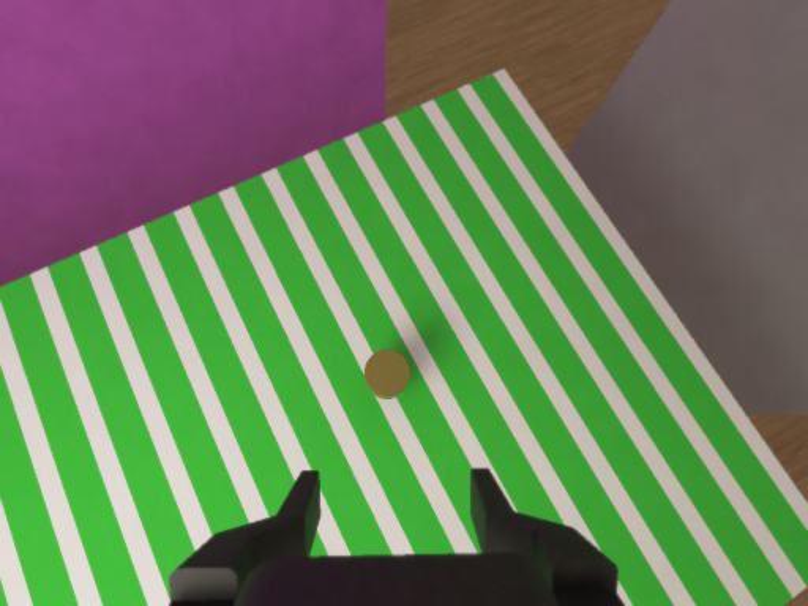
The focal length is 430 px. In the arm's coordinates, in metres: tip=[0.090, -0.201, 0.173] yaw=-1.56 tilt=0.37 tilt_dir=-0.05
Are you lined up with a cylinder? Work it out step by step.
Cylinder: pixel (387, 373)
Where the gripper would land: (388, 445)
Offset right in the picture ≈ -0.001 m
Offset up in the picture ≈ 0.052 m
Picture right, in the arm's axes = (cos(yaw), sin(yaw)) = (cos(-1.56), sin(-1.56)) = (0.011, -1.000)
Picture up, in the arm's axes = (-sin(yaw), cos(yaw)) = (1.000, 0.011)
Move = offset right × picture right + offset up × picture up = -0.001 × (0.011, -1.000) + 0.052 × (1.000, 0.011) = (0.052, 0.002) m
Goal = tip + move = (0.090, -0.201) + (0.052, 0.002) = (0.142, -0.199) m
Length of the move = √(0.052² + 0.002²) = 0.052 m
Lined up (within 0.02 m)? 0.052 ≥ 0.02, so no
